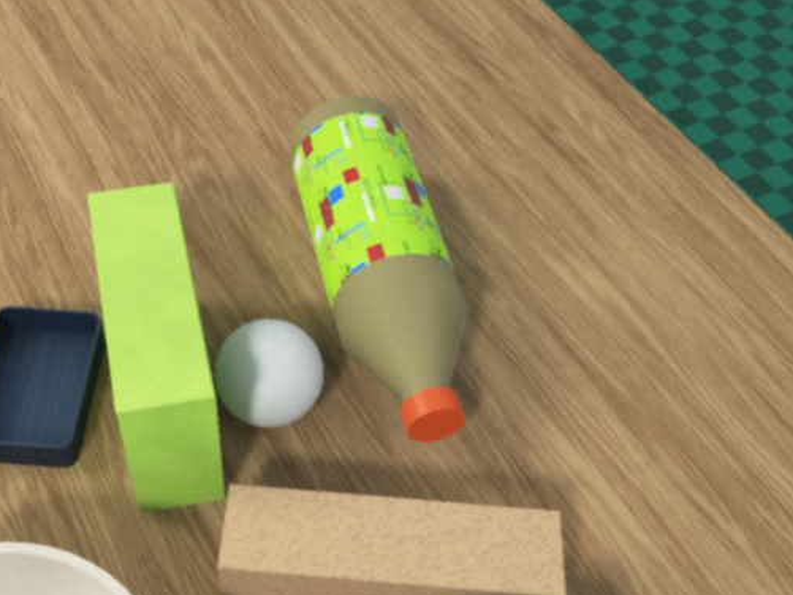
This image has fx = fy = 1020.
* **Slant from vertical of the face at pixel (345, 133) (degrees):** 77°
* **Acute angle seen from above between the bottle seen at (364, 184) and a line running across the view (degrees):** 76°
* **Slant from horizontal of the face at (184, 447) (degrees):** 90°
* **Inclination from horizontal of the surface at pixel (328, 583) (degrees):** 88°
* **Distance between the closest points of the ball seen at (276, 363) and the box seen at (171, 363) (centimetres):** 0.6 centimetres
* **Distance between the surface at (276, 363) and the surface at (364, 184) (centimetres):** 12.1 centimetres
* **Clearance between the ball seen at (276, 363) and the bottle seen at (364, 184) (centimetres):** 1.5 centimetres
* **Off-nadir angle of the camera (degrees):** 40°
